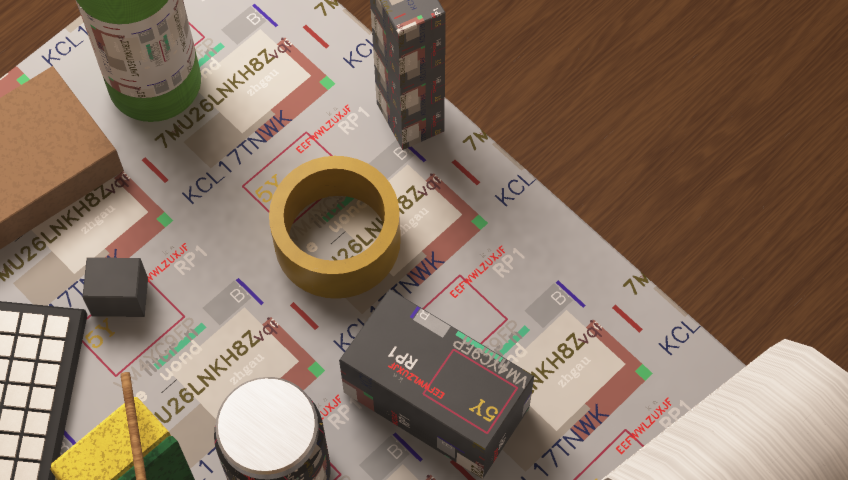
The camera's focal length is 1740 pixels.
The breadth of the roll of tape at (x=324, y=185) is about 0.10 m.
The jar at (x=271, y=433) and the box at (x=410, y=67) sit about 0.29 m from each other.
